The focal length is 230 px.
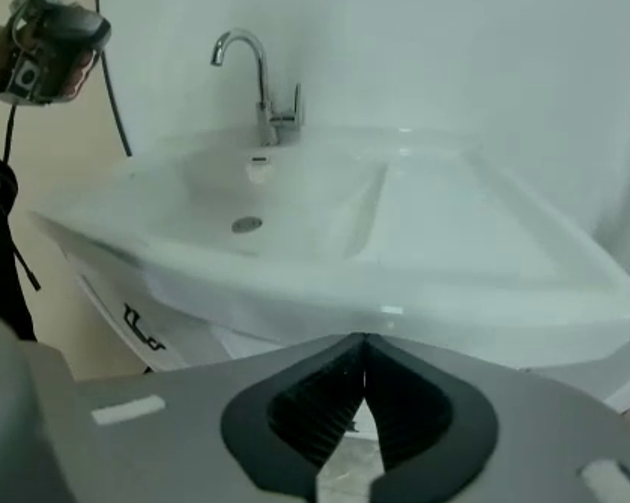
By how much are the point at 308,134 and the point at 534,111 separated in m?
0.567

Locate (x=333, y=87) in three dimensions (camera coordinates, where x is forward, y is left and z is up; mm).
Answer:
(467, -28, 392)

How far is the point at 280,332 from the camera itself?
152 mm

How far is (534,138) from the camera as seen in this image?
1.129 ft

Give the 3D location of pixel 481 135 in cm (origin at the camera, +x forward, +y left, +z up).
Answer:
(39.9, -38.6, 27.3)

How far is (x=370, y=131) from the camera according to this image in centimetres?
49.1

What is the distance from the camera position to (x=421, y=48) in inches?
13.50

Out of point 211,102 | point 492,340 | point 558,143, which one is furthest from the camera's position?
point 211,102

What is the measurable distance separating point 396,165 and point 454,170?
0.120 m

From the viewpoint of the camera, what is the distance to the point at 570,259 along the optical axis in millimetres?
125

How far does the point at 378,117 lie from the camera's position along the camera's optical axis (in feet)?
1.548

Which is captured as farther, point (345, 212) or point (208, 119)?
point (208, 119)

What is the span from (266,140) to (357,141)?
0.227 metres

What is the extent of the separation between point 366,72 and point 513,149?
0.410m

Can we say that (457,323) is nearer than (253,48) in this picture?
Yes

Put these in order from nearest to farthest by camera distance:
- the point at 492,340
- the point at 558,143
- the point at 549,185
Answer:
the point at 492,340, the point at 558,143, the point at 549,185

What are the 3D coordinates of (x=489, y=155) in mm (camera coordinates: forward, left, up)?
(416, -418, 232)

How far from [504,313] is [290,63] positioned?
642 millimetres

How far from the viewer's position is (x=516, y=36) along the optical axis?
0.770 feet

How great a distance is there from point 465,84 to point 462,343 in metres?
0.544

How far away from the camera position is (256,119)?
1.907 feet

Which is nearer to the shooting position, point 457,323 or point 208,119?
point 457,323

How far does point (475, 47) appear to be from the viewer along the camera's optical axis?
0.292 m
